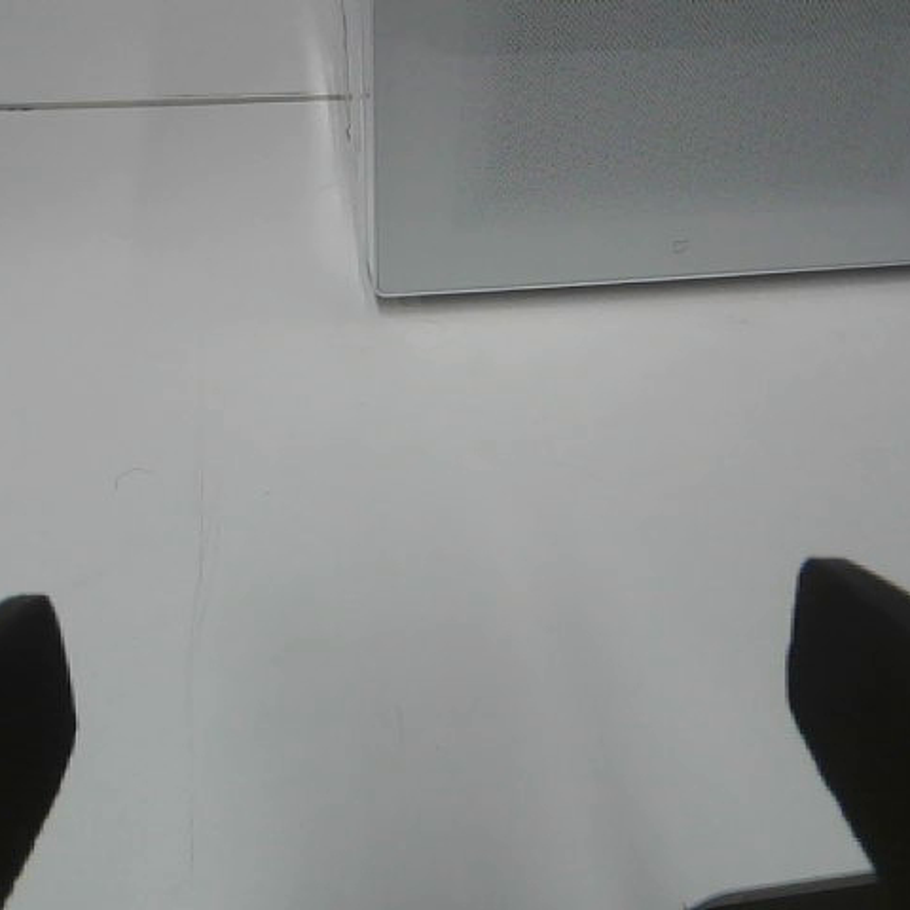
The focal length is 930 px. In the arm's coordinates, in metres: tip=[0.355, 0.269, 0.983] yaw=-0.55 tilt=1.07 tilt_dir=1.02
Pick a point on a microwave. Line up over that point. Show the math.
Microwave: at (546, 143)
Spot straight below the gripper: below the picture
Offset right in the picture ≈ 0.064 m
Offset up in the picture ≈ 0.360 m
Picture right, in the arm's axes = (cos(yaw), sin(yaw)) = (cos(-0.55), sin(-0.55)) = (0.853, -0.523)
Picture up, in the arm's axes = (-sin(yaw), cos(yaw)) = (0.523, 0.853)
Move = offset right * picture right + offset up * picture up = 0.064 * (0.853, -0.523) + 0.360 * (0.523, 0.853) = (0.243, 0.274) m
Goal = tip + move = (0.355, 0.269) + (0.243, 0.274) = (0.598, 0.543) m
Distance to move = sqrt(0.243^2 + 0.274^2) = 0.366 m
Lined up before the move (within 0.02 m)? 0.366 >= 0.02, so no
